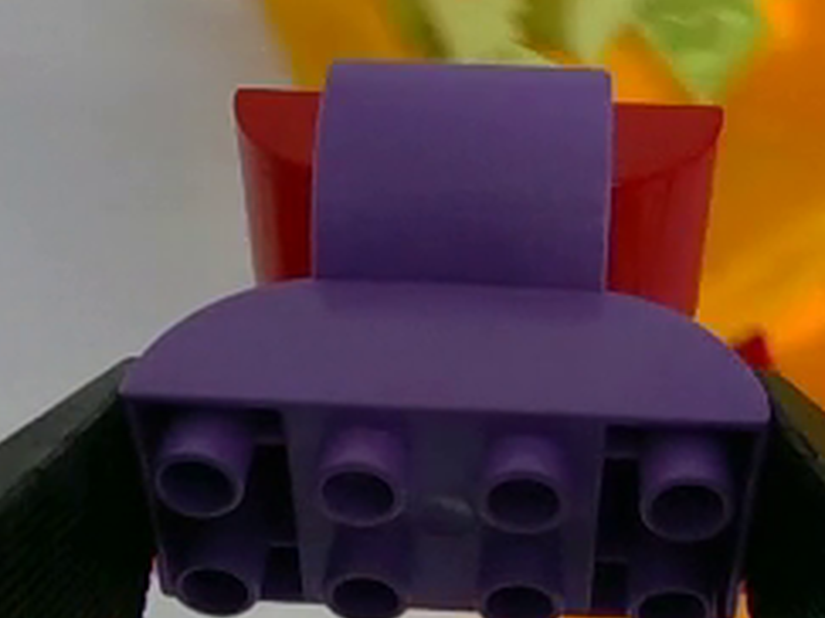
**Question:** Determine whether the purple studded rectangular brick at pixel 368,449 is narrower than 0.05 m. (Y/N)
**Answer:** Y.

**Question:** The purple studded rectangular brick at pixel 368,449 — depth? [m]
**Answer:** The purple studded rectangular brick at pixel 368,449 sits about 0.12 m away.

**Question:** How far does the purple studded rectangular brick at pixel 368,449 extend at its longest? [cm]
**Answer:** Best guess, 6 cm.

